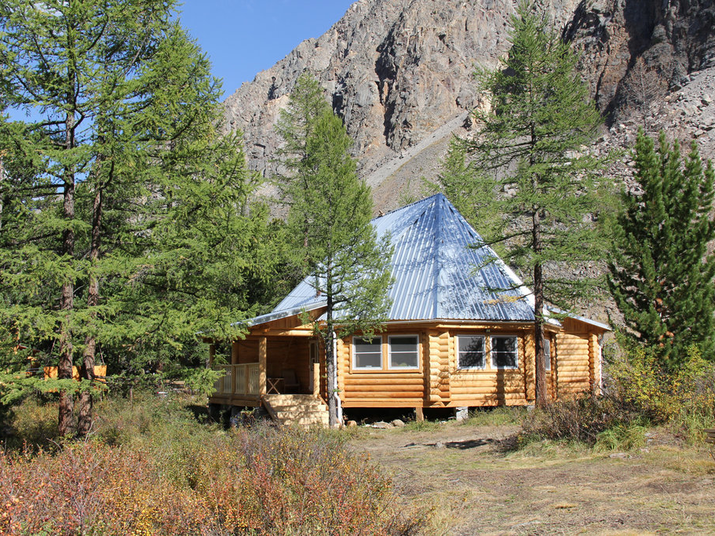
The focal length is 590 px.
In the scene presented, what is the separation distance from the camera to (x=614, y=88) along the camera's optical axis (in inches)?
2692

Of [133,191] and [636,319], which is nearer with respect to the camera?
[133,191]

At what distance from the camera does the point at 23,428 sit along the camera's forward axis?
16281 mm

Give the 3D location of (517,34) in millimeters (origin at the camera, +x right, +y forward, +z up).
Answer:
(4729, 17477, 6902)

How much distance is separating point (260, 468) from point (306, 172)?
43.9ft

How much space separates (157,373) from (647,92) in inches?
2553

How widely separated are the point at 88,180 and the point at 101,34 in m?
2.75

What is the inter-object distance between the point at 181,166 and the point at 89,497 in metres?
7.22

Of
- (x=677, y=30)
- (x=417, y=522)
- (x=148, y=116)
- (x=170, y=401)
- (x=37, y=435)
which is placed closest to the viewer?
(x=417, y=522)

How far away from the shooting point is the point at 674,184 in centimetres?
1579

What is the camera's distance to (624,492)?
7.17 meters

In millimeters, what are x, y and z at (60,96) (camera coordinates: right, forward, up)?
(-5385, 10850, 3112)

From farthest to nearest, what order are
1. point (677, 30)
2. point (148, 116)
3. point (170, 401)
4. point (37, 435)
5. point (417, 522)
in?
1. point (677, 30)
2. point (170, 401)
3. point (37, 435)
4. point (148, 116)
5. point (417, 522)

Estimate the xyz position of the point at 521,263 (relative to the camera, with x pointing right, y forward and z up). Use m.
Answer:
(4.51, 16.28, 0.13)

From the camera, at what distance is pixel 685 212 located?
15696 mm

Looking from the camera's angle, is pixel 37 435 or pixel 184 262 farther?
pixel 37 435

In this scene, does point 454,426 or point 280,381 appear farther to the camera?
point 280,381

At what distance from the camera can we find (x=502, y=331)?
17530 mm

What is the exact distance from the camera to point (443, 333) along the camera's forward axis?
16.8 m

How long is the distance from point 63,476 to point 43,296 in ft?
26.5

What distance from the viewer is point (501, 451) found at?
36.6 feet

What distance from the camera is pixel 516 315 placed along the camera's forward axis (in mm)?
17539

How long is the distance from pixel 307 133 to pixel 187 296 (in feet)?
58.8
